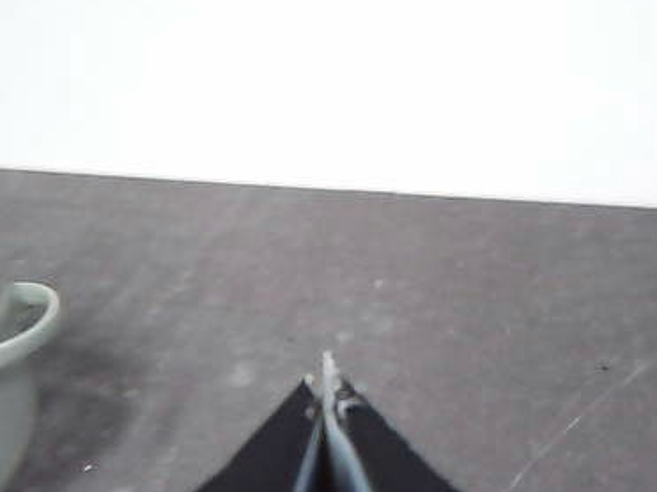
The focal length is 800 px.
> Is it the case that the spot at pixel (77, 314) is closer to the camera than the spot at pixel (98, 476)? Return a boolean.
false
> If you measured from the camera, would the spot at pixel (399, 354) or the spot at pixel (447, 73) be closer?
the spot at pixel (399, 354)
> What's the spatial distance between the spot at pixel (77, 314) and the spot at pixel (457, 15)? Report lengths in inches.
16.8 in
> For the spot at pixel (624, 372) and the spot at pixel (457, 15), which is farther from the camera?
the spot at pixel (457, 15)
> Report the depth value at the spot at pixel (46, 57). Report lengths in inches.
32.8 in
